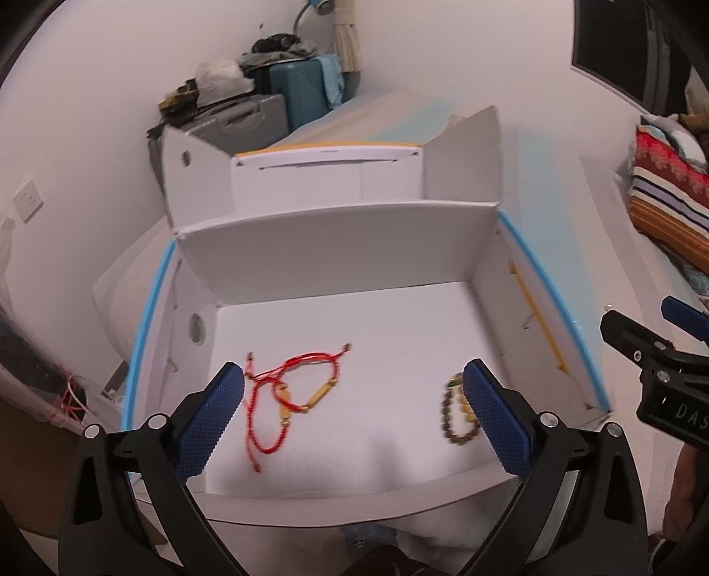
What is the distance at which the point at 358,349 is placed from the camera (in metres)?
0.282

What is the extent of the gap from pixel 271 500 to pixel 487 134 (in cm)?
43.1

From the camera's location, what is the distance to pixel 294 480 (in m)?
0.196

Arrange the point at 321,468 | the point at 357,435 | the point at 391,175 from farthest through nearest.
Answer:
1. the point at 391,175
2. the point at 357,435
3. the point at 321,468

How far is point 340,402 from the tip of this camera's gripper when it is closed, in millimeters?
137

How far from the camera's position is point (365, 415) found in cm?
23.8

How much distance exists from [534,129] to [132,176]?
1.564m

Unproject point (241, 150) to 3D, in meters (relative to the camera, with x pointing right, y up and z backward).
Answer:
(-0.342, 0.433, -0.710)

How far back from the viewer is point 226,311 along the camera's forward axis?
12.23 inches

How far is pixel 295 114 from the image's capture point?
85.2cm

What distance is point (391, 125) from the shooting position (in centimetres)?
80.2

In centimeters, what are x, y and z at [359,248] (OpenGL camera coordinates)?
(0.7, 4.4, -27.5)

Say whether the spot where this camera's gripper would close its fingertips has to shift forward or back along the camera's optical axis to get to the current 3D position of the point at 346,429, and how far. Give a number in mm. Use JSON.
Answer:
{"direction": "forward", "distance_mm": 99}

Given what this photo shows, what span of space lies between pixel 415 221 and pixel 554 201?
567mm

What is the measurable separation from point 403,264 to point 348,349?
0.112 metres

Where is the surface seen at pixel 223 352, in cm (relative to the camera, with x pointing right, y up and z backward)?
(-14.5, -6.9, -27.7)

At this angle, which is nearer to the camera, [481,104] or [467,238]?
[467,238]

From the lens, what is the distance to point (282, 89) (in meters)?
0.765

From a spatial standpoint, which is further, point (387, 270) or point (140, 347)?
point (387, 270)

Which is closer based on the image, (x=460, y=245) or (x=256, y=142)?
(x=460, y=245)

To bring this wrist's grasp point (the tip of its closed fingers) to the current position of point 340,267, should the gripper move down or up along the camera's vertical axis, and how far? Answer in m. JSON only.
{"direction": "up", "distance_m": 0.060}

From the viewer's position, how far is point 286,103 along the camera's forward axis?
2.654 ft

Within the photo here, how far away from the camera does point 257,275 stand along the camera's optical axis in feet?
0.934

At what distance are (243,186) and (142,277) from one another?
22.9 cm

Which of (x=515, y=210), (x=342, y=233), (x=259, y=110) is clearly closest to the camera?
(x=342, y=233)

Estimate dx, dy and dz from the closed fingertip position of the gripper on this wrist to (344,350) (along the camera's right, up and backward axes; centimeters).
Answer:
(-0.7, -2.7, -15.1)

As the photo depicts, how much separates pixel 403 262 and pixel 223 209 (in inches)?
11.09
